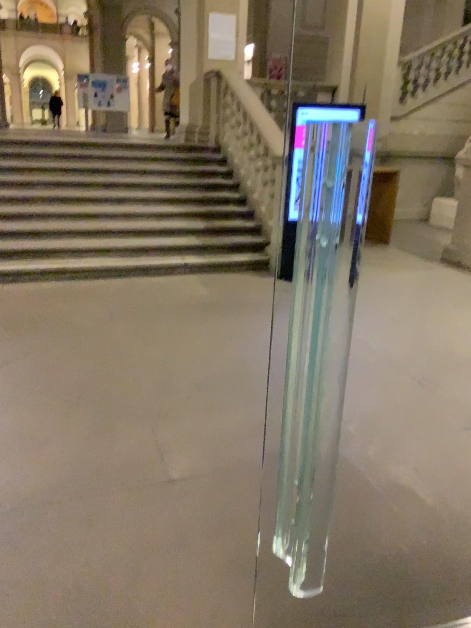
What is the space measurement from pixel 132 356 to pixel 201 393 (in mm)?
744

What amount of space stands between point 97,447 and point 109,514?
515mm

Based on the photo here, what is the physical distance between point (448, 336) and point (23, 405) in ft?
10.9

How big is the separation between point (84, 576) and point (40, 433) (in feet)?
3.46

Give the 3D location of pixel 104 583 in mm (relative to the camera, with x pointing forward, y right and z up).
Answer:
(1855, -459, -948)

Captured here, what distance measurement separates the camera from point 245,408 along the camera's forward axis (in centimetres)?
311

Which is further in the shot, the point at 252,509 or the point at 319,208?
the point at 252,509

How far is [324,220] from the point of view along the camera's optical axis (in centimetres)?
115

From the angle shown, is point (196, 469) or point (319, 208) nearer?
point (319, 208)

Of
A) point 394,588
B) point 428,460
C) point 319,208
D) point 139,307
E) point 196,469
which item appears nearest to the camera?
point 319,208

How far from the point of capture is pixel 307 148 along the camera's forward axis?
114 centimetres

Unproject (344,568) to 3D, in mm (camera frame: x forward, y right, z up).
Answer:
(1976, 409, -954)

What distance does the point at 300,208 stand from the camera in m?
1.17

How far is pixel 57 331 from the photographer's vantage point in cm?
416

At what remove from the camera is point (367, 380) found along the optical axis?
11.9ft

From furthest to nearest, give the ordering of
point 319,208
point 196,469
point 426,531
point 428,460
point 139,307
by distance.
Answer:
point 139,307 > point 428,460 > point 196,469 > point 426,531 > point 319,208

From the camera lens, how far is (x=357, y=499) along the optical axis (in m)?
2.37

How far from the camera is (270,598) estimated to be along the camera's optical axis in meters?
1.84

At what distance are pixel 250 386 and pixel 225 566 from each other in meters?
1.54

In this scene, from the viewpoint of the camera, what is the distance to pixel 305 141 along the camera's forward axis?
1.14 meters

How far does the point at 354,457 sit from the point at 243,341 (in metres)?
1.60

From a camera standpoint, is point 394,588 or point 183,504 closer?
point 394,588

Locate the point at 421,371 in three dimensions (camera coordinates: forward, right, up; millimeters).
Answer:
(3761, 1330, -409)
